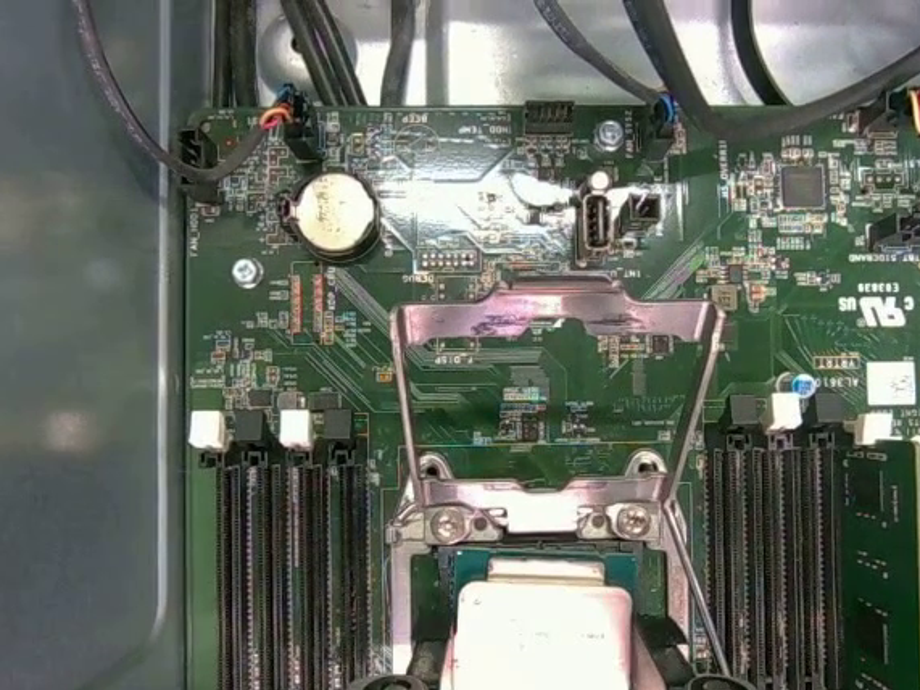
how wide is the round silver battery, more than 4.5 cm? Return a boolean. false
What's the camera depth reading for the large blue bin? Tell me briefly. I don't see the large blue bin anywhere in the frame.
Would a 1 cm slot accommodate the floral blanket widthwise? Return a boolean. The camera can't see the floral blanket from here.
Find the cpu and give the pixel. column 534, row 661
